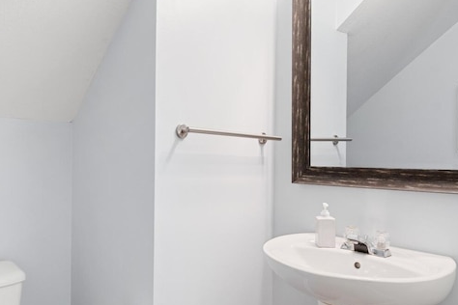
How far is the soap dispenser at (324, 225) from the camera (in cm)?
137.5
